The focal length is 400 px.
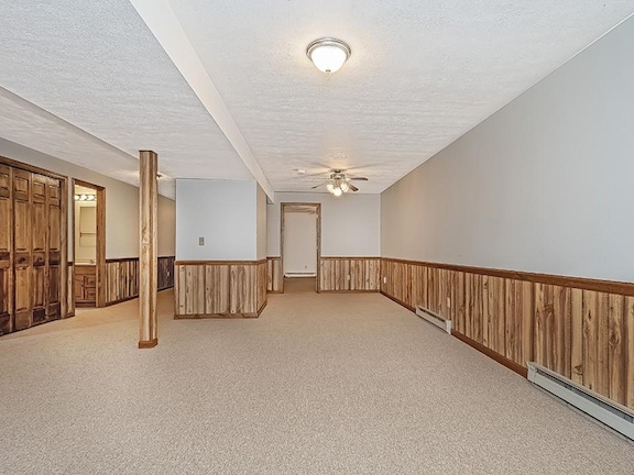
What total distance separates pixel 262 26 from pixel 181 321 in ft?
14.7

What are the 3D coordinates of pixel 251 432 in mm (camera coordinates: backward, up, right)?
(-2284, -1115, -372)

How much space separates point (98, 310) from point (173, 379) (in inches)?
173

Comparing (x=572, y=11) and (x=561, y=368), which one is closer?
(x=572, y=11)

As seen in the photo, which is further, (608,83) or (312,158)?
(312,158)

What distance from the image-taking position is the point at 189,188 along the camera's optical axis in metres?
6.17

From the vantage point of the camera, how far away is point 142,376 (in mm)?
3316

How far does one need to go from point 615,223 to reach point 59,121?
468 centimetres

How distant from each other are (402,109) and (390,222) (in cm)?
467

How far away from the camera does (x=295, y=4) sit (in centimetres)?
224

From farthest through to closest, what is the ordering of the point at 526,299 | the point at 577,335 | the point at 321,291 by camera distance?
the point at 321,291
the point at 526,299
the point at 577,335

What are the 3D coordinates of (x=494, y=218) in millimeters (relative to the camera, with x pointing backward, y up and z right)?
(-3847, 184, 1711)

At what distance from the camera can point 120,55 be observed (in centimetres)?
232

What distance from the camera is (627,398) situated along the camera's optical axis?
221 centimetres

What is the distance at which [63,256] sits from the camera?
19.5ft

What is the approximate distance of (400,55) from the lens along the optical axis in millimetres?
2773

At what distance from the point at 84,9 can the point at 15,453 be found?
2.21 metres

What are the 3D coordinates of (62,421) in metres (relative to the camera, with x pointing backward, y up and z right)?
(-2.46, -1.12, -1.54)

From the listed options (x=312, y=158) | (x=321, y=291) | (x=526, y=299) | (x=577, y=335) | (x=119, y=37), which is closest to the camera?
(x=119, y=37)

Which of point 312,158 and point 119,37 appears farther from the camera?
point 312,158

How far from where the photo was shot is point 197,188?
617 centimetres

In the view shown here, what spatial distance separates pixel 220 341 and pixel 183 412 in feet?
6.54

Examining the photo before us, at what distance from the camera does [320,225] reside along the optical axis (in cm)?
926
